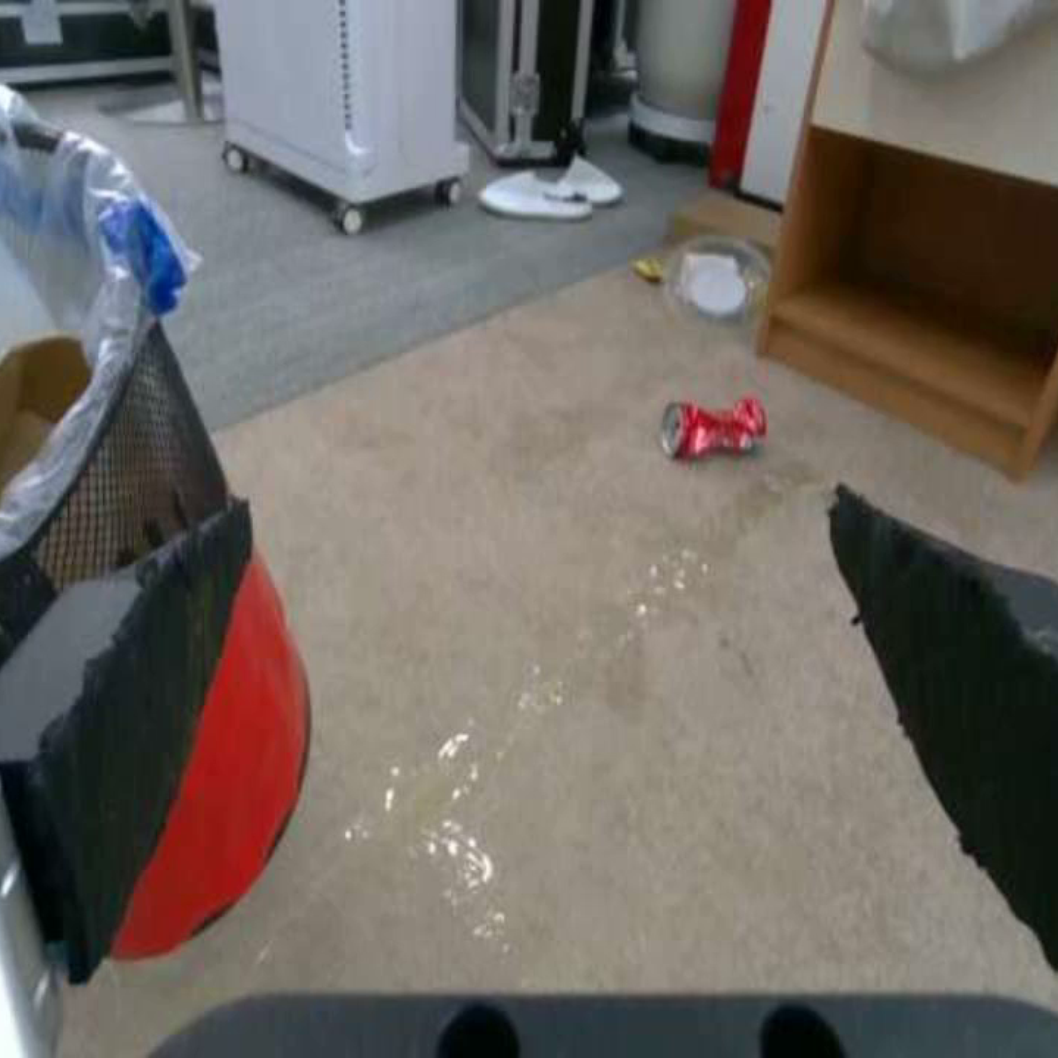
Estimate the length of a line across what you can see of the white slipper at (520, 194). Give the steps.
Real size: about 25.3 cm
Opposite edges: (479, 192), (586, 199)
Size in pixels = sqrt((586 - 479)^2 + (199 - 192)^2) = 107 px
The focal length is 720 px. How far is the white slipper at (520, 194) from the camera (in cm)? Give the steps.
Depth = focal length * real size / size in pixels = 720 * 25.3 / 107 = 170.2 cm
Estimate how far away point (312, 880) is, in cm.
54.0
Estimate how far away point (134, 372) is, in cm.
23.8
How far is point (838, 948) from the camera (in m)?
0.518
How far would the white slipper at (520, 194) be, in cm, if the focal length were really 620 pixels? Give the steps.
Depth = focal length * real size / size in pixels = 620 * 25.3 / 107 = 146.6 cm
